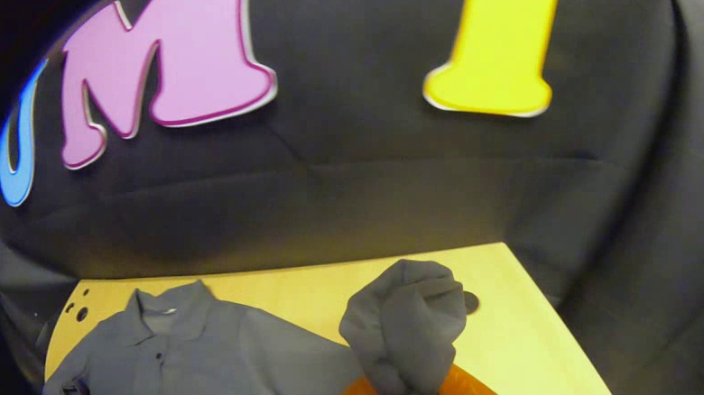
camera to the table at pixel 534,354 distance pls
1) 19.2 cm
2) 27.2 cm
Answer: 2)
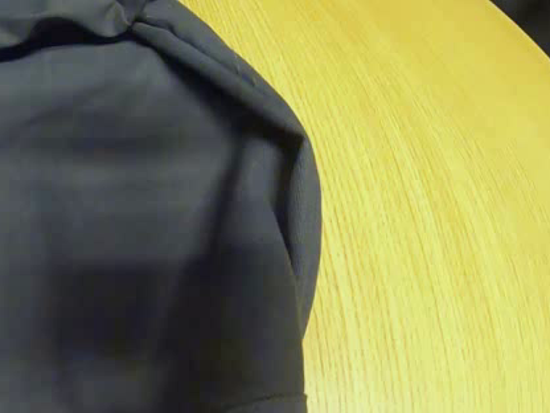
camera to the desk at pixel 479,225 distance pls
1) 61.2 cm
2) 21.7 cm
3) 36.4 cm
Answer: 2)
